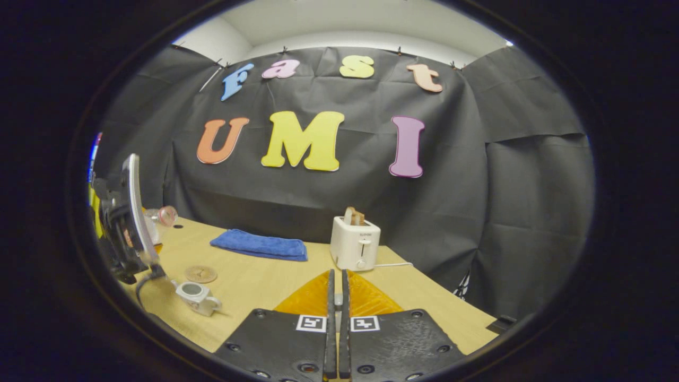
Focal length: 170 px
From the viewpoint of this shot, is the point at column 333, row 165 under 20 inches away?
No
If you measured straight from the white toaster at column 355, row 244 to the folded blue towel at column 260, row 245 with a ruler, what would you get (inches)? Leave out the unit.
14.0
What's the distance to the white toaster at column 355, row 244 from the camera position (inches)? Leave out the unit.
18.8
